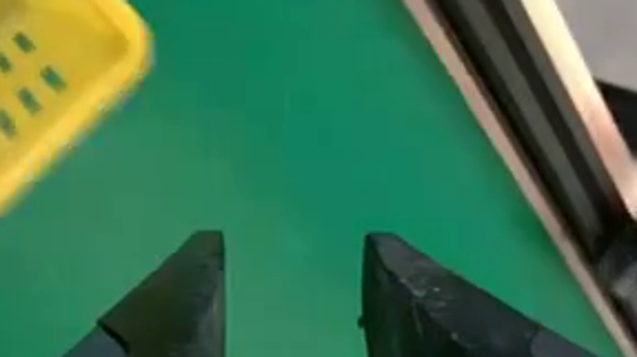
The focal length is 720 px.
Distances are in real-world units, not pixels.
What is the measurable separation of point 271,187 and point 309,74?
0.129 ft

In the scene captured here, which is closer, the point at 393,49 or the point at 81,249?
the point at 81,249

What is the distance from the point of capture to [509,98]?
0.273 metres

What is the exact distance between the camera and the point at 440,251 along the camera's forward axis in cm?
28.9

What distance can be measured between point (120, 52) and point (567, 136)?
0.657ft

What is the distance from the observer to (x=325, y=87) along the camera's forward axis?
239 mm

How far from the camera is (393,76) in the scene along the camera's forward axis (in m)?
0.251

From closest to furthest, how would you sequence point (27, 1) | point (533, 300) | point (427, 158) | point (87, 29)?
point (87, 29), point (27, 1), point (427, 158), point (533, 300)

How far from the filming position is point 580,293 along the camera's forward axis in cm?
34.1

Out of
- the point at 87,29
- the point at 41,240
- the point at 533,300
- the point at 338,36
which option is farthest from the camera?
the point at 533,300

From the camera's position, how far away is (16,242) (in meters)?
0.205

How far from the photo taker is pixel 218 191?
23.3 centimetres

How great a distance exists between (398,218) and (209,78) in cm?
9.4

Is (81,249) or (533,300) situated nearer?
(81,249)

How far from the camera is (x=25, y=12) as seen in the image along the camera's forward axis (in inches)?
6.87

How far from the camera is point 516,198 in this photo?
0.301 metres

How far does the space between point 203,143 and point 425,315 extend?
0.153 meters

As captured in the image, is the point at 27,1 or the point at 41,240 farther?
the point at 41,240

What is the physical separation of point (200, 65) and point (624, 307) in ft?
0.783

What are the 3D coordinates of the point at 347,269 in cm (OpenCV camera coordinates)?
(1.0, 3.3, 27.0)

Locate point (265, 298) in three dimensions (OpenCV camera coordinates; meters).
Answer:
(-0.019, 0.042, 0.256)

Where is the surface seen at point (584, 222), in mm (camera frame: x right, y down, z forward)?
(108, 18, 310)

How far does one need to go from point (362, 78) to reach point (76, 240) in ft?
0.350
